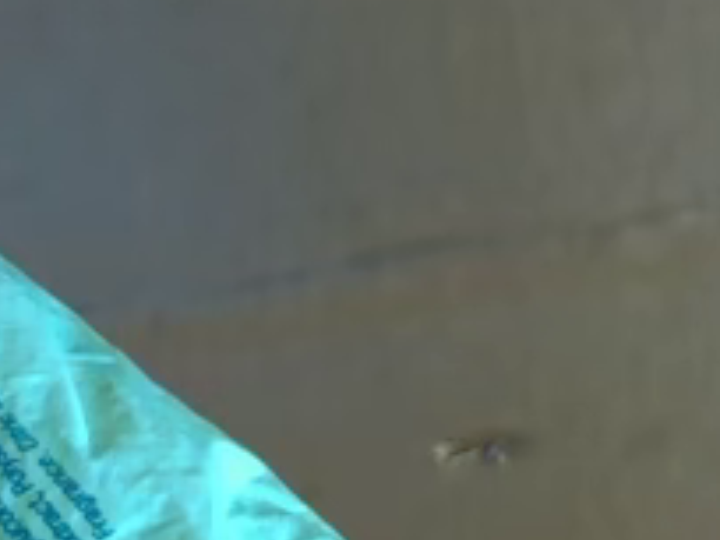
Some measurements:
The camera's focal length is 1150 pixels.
- Taking depth into account, what's the distance between the spot at pixel (x=213, y=33) and the spot at pixel (x=379, y=68)?
- 3.4 cm.
- Give an estimate of the distance between the spot at pixel (x=704, y=206) and the spot at pixel (x=626, y=457).
- 5.5 cm.
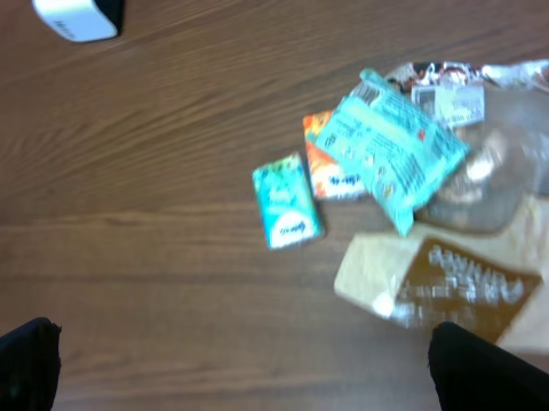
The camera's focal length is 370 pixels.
- Taking depth into account, what's the distance between the spot at pixel (x=261, y=260) and the spot at pixel (x=454, y=299)?
- 17.5 cm.
- Give an estimate of the distance between the spot at pixel (x=17, y=106) and the spot at pixel (x=182, y=248).
- 35.2 cm.
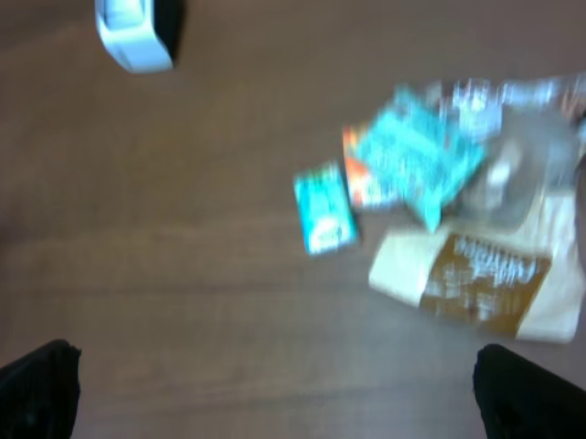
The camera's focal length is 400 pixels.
- Taking depth into account, what's the distance between the spot at pixel (x=548, y=389) and the spot at pixel (x=551, y=71)?
- 37.8 cm.
- Give an estimate of the distance between the spot at pixel (x=1, y=279) and the spot at pixel (x=219, y=416).
- 40.7 cm.
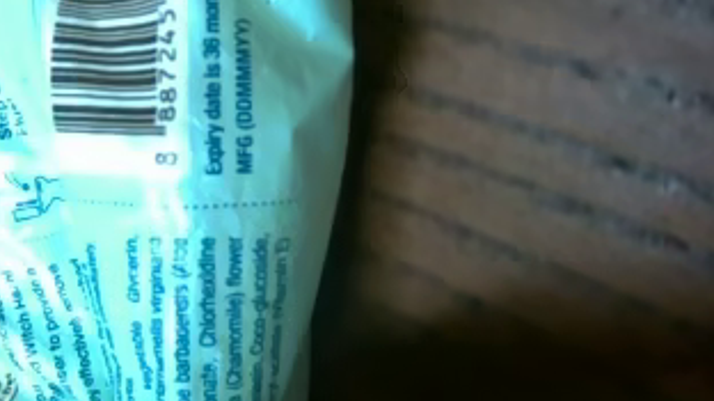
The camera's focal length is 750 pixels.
- Taking depth into account, what's the distance between the spot at pixel (x=493, y=24) and the spot at pixel (x=632, y=237)?
- 2.5 cm.
- Give an estimate of the distance between the spot at pixel (x=378, y=244) and the spot at pixel (x=248, y=143).
- 2.4 cm.
